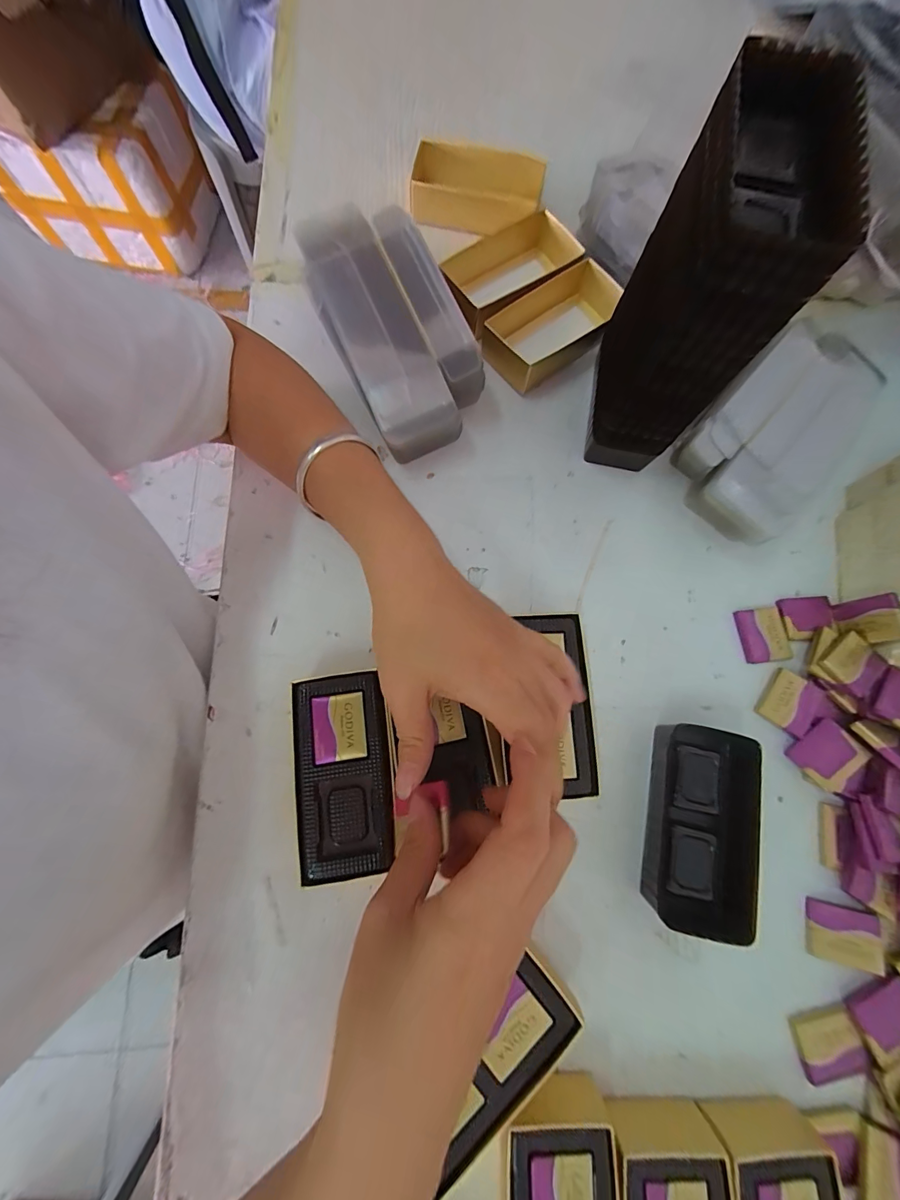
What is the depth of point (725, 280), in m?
0.227
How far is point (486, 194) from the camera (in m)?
0.364
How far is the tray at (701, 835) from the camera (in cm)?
25.9
